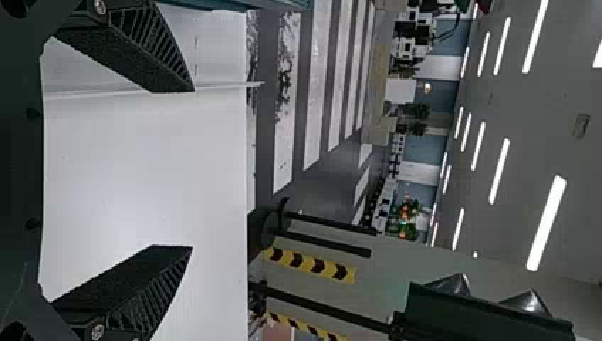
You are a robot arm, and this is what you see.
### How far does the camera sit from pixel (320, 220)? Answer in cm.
286.4 centimetres

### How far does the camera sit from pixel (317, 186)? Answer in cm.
393.2 centimetres

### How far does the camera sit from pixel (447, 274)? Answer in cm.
249.8 centimetres

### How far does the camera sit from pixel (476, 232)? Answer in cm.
638.1 centimetres

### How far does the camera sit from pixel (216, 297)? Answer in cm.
59.9 centimetres

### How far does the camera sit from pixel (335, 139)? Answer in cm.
442.2 centimetres

